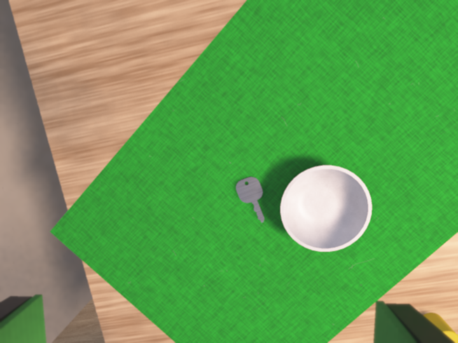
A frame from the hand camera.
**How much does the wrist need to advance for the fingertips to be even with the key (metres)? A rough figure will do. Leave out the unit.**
0.25

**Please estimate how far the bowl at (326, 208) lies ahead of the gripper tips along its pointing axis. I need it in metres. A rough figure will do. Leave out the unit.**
0.24

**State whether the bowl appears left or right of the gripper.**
right

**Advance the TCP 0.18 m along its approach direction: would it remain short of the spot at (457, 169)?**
Yes

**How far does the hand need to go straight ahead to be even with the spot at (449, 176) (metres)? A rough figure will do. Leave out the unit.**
0.24

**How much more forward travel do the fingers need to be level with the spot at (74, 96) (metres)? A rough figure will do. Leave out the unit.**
0.26

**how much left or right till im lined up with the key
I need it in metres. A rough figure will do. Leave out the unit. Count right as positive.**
+0.02

